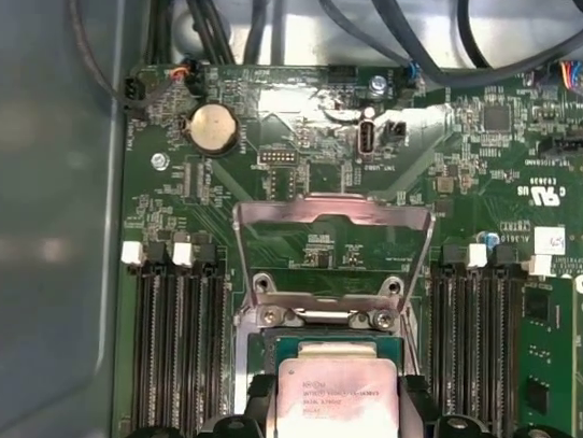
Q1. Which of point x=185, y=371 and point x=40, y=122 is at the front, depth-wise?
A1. Point x=40, y=122

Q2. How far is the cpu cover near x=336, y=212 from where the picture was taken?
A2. 0.182 m

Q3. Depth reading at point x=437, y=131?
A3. 0.183 m

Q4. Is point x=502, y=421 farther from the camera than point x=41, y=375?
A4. Yes

